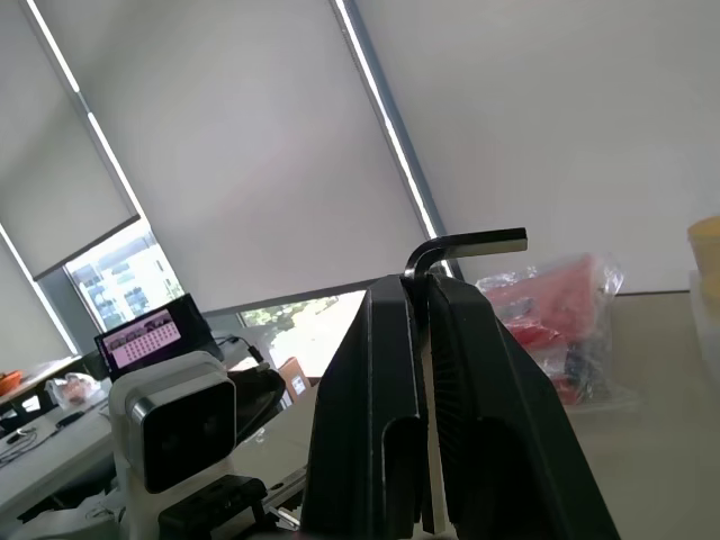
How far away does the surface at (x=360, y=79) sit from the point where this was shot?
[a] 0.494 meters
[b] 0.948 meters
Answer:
[b]
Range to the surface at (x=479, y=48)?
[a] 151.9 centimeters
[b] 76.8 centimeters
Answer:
[b]
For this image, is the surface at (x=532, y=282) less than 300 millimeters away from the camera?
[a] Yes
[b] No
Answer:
[b]
